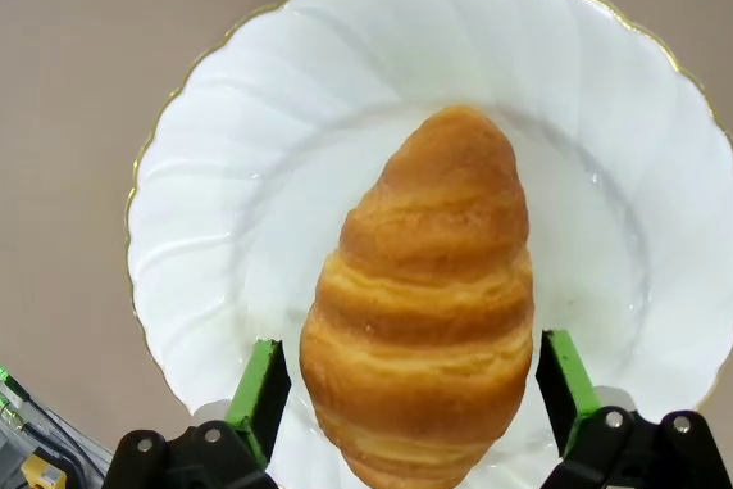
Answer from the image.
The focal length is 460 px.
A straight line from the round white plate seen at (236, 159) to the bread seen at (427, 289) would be 7 centimeters long.
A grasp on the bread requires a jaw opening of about 6 centimeters.
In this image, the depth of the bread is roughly 11 centimeters.
